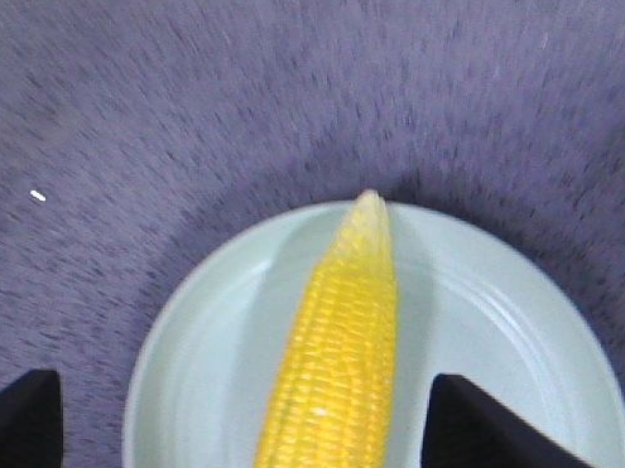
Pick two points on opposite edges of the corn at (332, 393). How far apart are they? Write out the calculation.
Actual size: about 4.4 cm
Opposite edges: (276, 381), (390, 407)
Size in the image = sqrt((390 - 276)^2 + (407 - 381)^2) = 117 px
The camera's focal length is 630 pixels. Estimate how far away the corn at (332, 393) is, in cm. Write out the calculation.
Distance from the camera = focal length * actual size / size in the image = 630 * 4.4 / 117 = 23.7 cm
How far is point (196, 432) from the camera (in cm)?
27.5
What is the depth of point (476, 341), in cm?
26.5
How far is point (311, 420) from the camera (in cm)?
22.7
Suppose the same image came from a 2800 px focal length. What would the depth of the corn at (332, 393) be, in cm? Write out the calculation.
Distance from the camera = focal length * actual size / size in the image = 2800 * 4.4 / 117 = 105.3 cm
